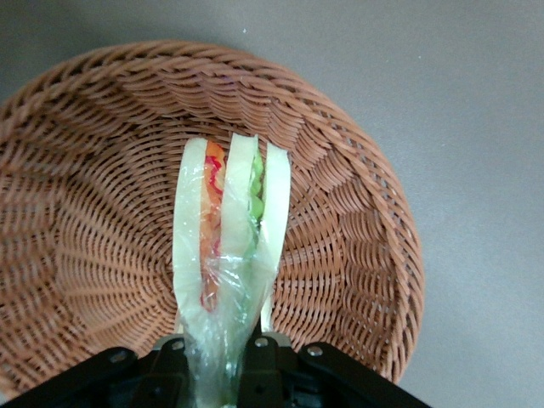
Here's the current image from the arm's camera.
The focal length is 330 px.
> Point to a wicker basket. Answer in JSON.
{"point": [94, 213]}
> please estimate depth for the spot at pixel (183, 163)
Report lengths in cm. Answer in JSON.
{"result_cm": 15.9}
> Point to a plastic-wrapped sandwich. Answer in JSON.
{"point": [227, 238]}
